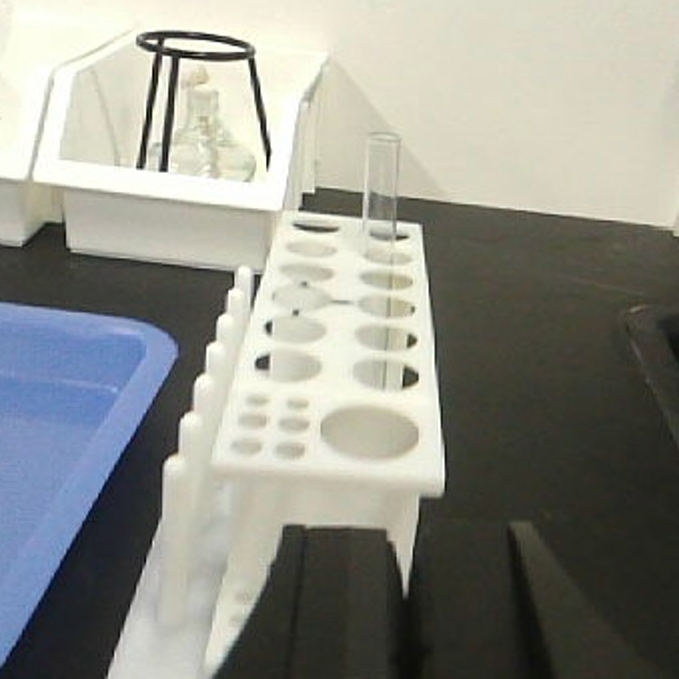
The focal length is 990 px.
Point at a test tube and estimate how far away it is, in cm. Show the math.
Position in the image: (383, 163)
Edges: (378, 239), (383, 133)
Apparent size = √((383 − 378)² + (239 − 133)²) = 106 px
Real size ≈ 4.9 cm
Distance from the camera = focal length × real size ÷ apparent size = 990 × 4.9 ÷ 106 = 45.8 cm
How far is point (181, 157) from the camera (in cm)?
68.1
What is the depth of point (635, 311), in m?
0.670
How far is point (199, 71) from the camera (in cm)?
67.5
